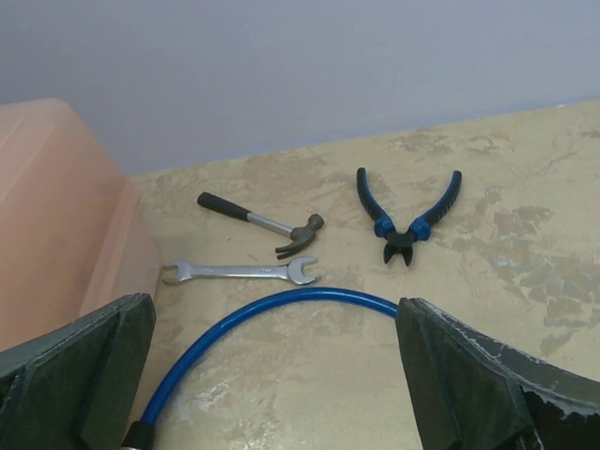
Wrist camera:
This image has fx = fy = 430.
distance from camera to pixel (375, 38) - 51.0 centimetres
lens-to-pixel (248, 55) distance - 51.7 centimetres
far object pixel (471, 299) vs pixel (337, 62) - Pixel (337, 62)
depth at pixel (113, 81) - 53.1 centimetres
